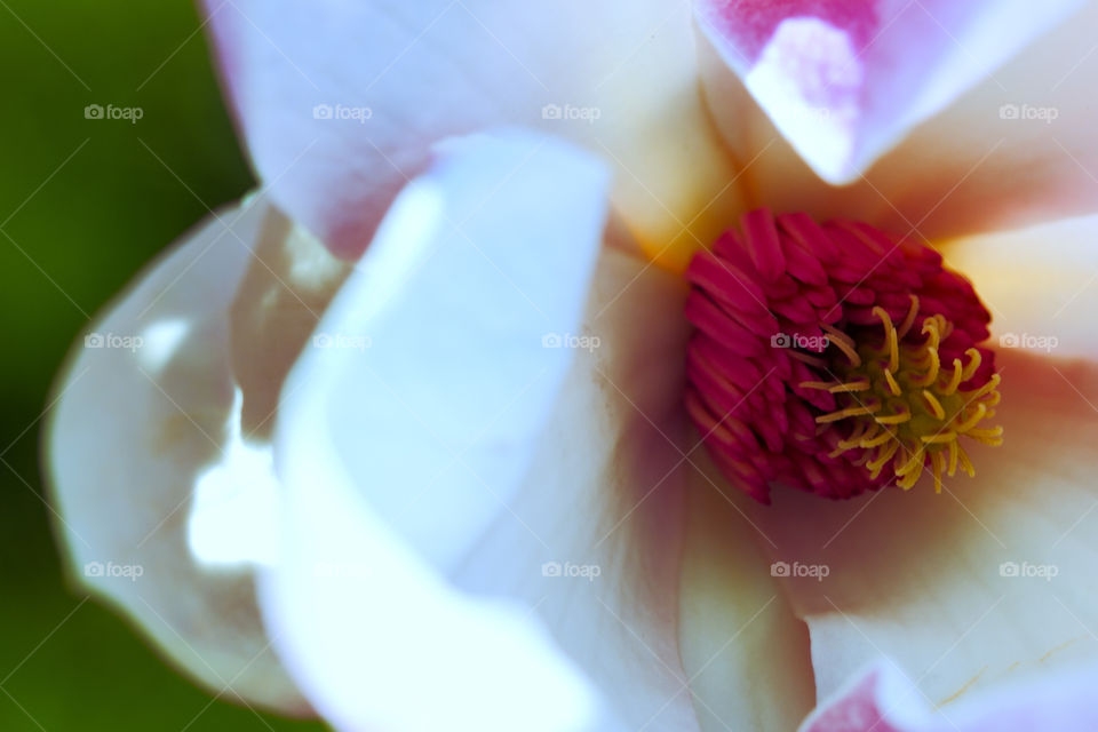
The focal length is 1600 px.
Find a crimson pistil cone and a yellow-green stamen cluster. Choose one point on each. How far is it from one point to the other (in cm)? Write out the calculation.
Crimson pistil cone: at (835, 359), depth ≈ 10.2 cm
Yellow-green stamen cluster: at (908, 400), depth ≈ 10.0 cm
Gap across the image ≈ 0.5 cm
Depth gap = 10.2 − 10.0 = 0.2 cm
Total distance = √(gap across the image² + depth gap²) = √(0.5² + 0.2²) = 0.5 cm
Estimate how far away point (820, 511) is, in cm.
10.5
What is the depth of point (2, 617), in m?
0.099
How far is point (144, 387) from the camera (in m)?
0.095
